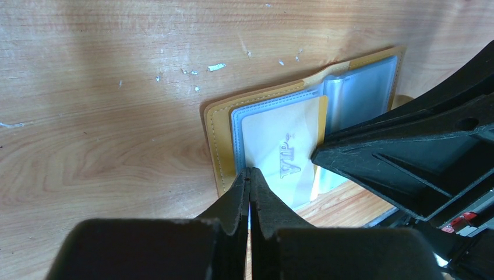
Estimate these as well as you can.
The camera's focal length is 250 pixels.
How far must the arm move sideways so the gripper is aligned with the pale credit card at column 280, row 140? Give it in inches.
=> right: 0.7in
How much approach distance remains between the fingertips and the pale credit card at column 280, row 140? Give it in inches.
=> 0.6in
